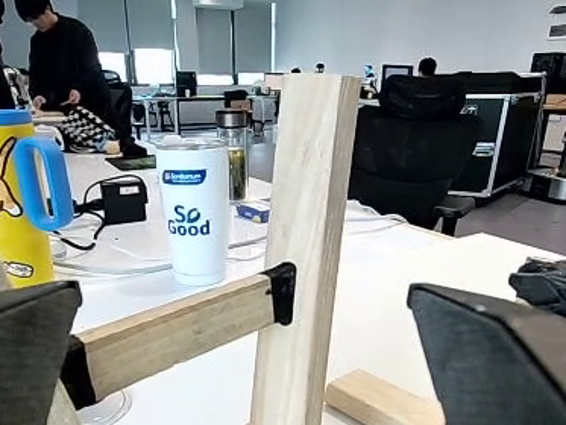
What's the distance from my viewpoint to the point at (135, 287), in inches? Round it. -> That's 21in.
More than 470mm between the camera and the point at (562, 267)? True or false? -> false
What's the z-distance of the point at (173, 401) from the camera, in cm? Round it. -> About 34cm.
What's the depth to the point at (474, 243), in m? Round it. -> It's roughly 0.70m from the lens.
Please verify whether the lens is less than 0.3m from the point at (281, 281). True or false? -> true
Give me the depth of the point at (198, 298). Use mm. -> Its depth is about 188mm.
